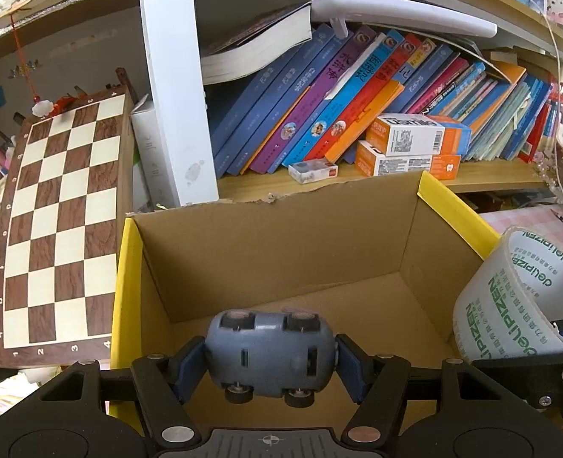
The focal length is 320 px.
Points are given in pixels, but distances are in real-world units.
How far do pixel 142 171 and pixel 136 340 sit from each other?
0.264 metres

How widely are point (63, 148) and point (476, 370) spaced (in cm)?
36.1

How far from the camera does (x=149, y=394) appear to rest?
70mm

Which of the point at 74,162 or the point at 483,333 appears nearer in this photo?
the point at 483,333

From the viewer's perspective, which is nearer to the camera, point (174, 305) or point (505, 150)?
point (174, 305)

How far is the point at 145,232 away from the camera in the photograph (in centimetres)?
20.6

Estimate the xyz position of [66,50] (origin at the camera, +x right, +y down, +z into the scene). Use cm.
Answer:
(-36.2, -32.3, 39.0)

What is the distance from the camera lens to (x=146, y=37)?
0.209 metres

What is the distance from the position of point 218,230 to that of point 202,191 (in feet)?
0.294

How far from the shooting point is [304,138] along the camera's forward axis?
387 mm

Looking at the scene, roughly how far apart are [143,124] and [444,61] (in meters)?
0.399

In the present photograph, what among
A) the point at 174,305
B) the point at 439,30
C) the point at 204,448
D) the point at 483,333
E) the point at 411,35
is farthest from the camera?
the point at 411,35

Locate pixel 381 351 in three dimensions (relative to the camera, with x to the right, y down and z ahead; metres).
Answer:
(0.085, 0.101, 0.244)

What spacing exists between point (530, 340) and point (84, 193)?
1.040 ft

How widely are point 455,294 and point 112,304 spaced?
0.269m

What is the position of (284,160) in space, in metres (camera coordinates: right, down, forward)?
(0.004, -0.087, 0.397)

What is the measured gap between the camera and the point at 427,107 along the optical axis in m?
0.393

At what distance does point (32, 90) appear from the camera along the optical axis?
1.313ft

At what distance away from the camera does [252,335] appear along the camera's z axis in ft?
0.402

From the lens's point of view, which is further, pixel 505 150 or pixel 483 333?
pixel 505 150

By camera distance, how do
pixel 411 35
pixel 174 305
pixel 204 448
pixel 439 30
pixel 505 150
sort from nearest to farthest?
pixel 204 448
pixel 174 305
pixel 439 30
pixel 411 35
pixel 505 150

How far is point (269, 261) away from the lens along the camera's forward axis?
0.830 ft

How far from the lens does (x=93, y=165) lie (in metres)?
0.255
